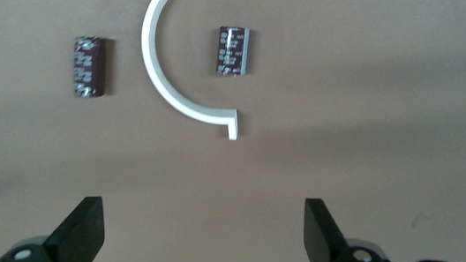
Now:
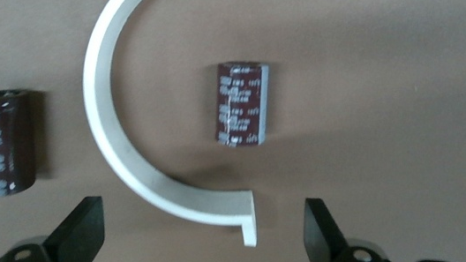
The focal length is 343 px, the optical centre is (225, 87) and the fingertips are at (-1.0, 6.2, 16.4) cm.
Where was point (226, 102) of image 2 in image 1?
[223, 47]
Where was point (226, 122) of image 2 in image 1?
[222, 59]
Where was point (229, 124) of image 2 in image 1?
[224, 60]
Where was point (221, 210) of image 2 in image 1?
[215, 114]
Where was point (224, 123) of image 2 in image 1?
[221, 59]
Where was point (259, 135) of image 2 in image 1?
[241, 69]
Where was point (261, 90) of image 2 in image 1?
[244, 41]
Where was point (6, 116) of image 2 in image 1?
[95, 49]
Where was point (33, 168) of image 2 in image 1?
[104, 85]
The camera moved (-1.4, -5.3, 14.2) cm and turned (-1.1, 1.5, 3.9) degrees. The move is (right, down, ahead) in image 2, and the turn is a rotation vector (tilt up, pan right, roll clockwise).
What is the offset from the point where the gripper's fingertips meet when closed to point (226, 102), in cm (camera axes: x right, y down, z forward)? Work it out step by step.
Match in image 1: (223, 47)
Lens distortion: small
Corrected for the turn = (223, 47) rotated by (1.1, -1.5, -3.9) degrees = (211, 41)
Disparity in y = 41 - 102 = -61 px
Pixels from centre = 41 - 87 = -46 px
Depth = (focal length × move down - pixels from centre × move ahead) / disparity = (343 × (-5.3) - (-46) × 14.2) / (-61) = (-1817.9 - (-653.2)) / (-61) = -1164.7 / (-61) = 19.1 cm
Right of the camera = (x - centre x) × depth / focal length = (226 - 225) × 19.1 / 343 = 0.1 cm
Down from the camera = (y - centre y) × depth / focal length = (102 - 87) × 19.1 / 343 = 0.8 cm
Offset = (right, down, depth) - fingertips = (0.1, 0.8, 19.1) - (-1.0, 6.2, 16.4) = (1.1, -5.4, 2.7) cm
If I closed now, would that point be between the fingertips? no
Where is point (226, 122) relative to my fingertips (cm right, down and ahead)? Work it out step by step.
Match in image 1: (222, 59)
Lens distortion: small
Corrected for the turn = (222, 59) rotated by (1.1, -1.5, -3.9) degrees = (211, 53)
Disparity in y = 53 - 122 = -69 px
Pixels from centre = 53 - 87 = -34 px
Depth = (focal length × move down - pixels from centre × move ahead) / disparity = (343 × (-5.3) - (-34) × 14.2) / (-69) = (-1817.9 - (-482.8)) / (-69) = -1335.1 / (-69) = 19.3 cm
Right of the camera = (x - centre x) × depth / focal length = (226 - 225) × 19.3 / 343 = 0.1 cm
Down from the camera = (y - centre y) × depth / focal length = (122 - 87) × 19.3 / 343 = 2.0 cm
Offset = (right, down, depth) - fingertips = (0.1, 2.0, 19.3) - (-1.0, 6.2, 16.4) = (1.1, -4.2, 2.9) cm
If I closed now, would that point be between the fingertips? no
